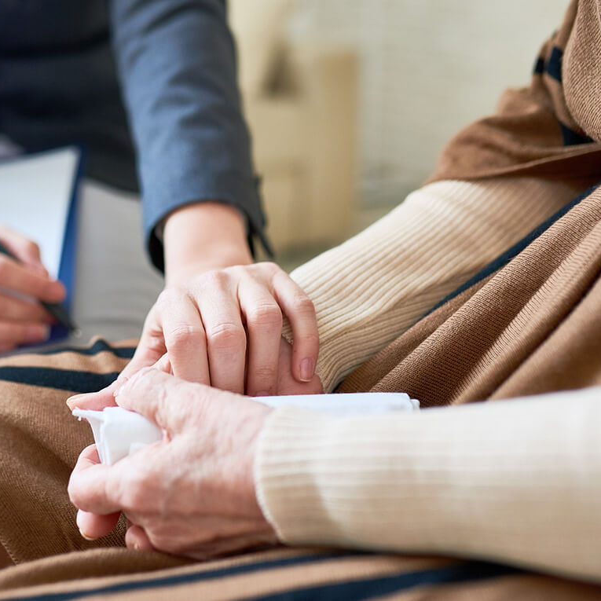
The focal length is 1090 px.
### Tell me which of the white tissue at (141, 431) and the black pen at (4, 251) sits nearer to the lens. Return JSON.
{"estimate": "white tissue"}

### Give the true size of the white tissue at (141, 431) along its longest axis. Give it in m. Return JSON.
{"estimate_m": 0.176}

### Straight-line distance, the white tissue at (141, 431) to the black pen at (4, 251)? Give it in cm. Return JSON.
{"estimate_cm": 30.8}

